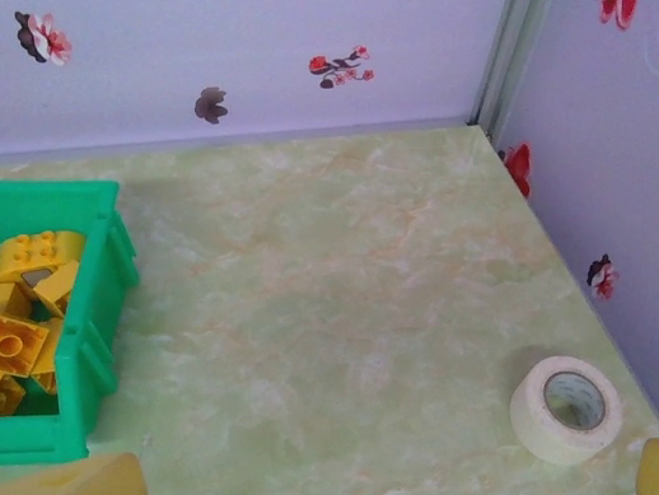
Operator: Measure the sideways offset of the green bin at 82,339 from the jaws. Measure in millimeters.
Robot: 172 millimeters left.
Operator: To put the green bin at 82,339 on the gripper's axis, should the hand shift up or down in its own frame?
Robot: Down.
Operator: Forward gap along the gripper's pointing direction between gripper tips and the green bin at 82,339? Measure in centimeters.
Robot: 16.9 centimeters.
